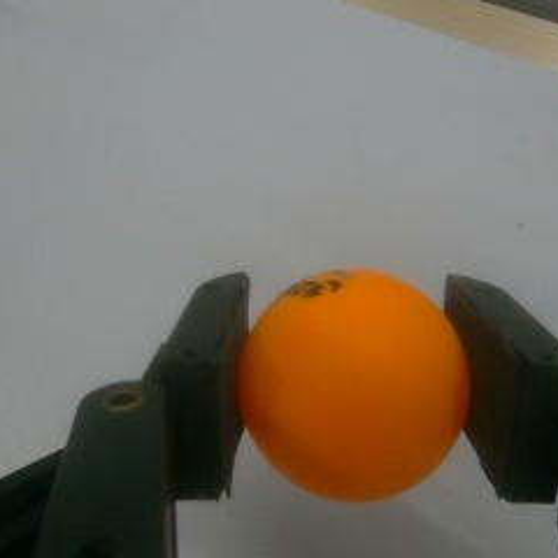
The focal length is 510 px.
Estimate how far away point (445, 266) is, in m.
0.187
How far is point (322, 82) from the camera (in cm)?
25.7
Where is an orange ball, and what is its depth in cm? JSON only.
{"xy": [352, 368], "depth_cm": 6.9}
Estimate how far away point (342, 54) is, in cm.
27.3
